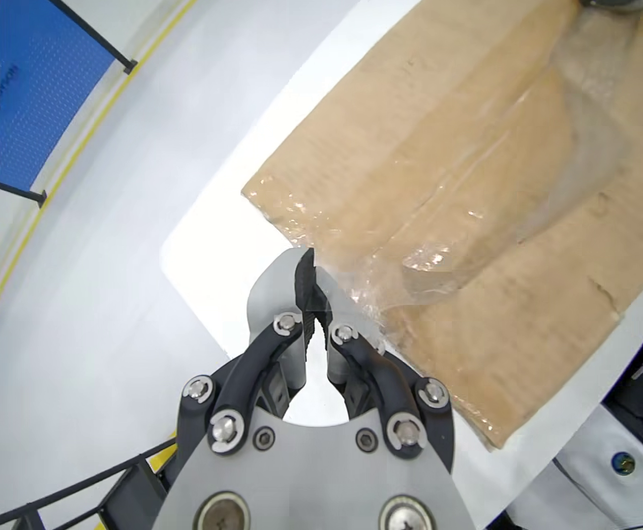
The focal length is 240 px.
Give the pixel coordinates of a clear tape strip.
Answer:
(428, 266)

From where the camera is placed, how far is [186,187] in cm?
140.4

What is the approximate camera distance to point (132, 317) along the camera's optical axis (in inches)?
52.61

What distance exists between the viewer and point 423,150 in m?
0.164

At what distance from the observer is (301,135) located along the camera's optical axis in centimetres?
19.2

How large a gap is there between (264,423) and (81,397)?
6.945 feet

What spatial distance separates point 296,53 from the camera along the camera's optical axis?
1.374 metres

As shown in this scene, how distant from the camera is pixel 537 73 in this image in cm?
15.3

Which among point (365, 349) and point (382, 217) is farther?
point (382, 217)

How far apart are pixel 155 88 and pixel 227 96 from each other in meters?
0.780

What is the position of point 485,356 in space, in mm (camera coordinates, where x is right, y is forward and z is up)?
(164, 242, -92)

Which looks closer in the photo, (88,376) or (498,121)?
(498,121)

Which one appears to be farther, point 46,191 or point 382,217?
point 46,191

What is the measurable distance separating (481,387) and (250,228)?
35.4cm

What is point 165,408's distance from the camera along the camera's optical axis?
1.148 meters

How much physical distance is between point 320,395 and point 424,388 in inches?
10.16

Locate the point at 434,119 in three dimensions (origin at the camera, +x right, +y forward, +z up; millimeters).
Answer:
(77, 166, 99)

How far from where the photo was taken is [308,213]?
17.5cm
